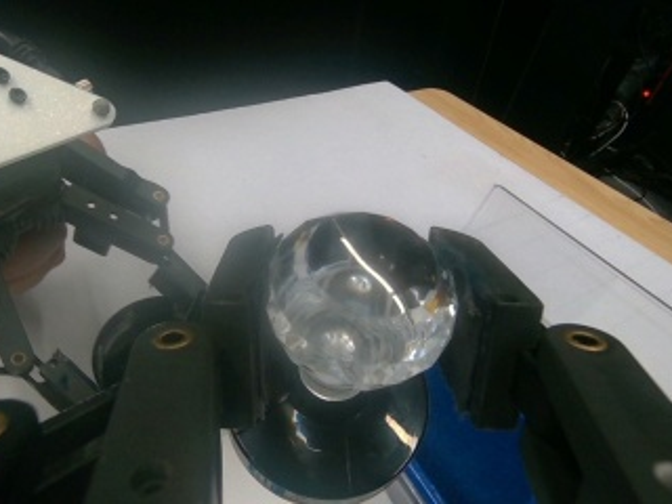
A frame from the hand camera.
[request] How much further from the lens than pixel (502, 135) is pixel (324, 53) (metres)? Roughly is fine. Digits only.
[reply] 0.66
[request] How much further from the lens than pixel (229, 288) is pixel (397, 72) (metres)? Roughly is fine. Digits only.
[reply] 1.37
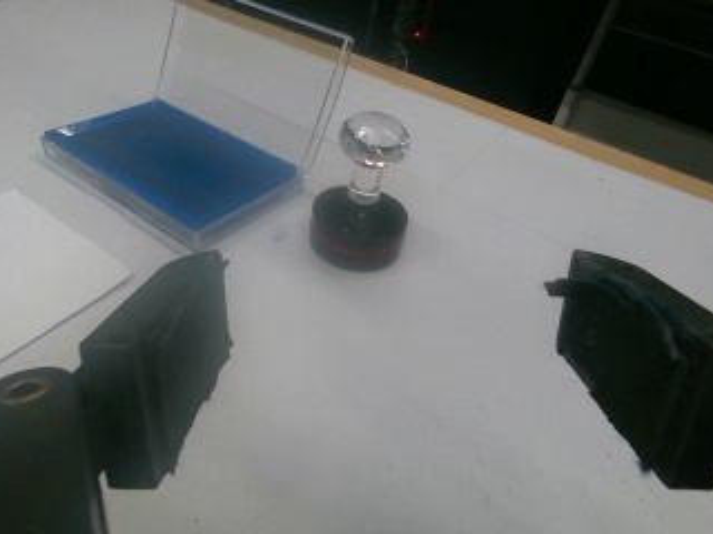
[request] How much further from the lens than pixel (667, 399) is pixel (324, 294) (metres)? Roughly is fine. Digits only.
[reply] 0.17
